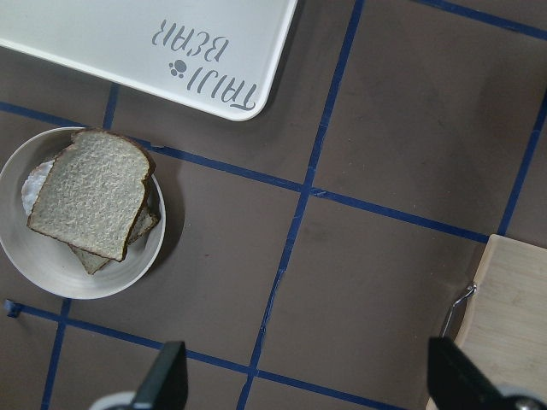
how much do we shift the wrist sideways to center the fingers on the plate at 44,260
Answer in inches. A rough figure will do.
Left by 11in
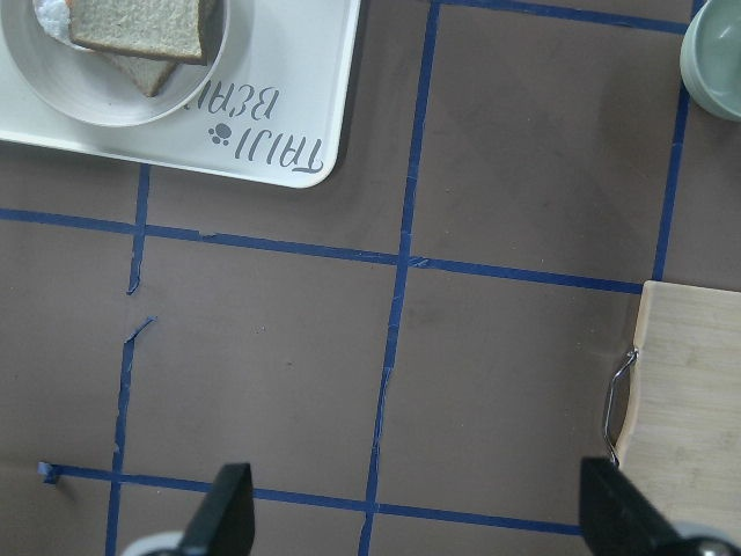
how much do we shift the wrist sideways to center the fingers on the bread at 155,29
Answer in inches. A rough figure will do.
Left by 8in
